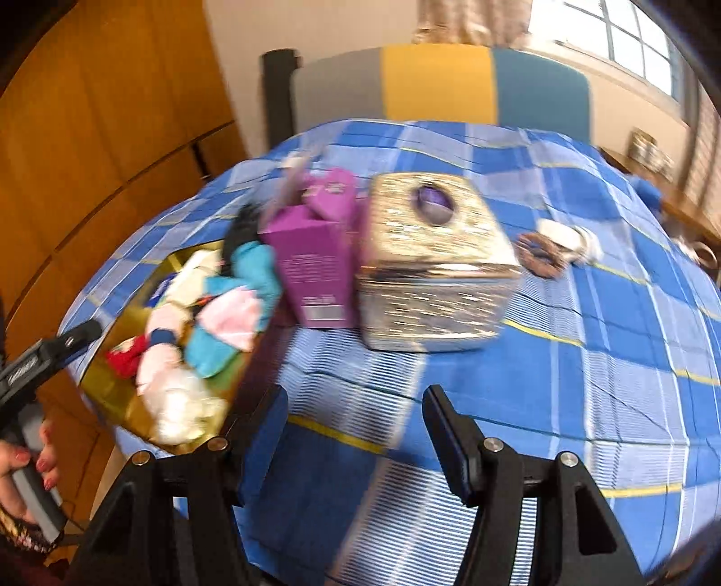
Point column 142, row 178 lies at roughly 0.764 m from the camera.
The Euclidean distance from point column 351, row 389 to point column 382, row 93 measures 0.967 m.
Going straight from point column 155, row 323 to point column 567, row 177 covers 0.768 m.
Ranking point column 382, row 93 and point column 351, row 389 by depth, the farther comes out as point column 382, row 93.
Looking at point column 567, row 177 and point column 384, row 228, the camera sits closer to point column 384, row 228.
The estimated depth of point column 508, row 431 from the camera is 0.180 m.
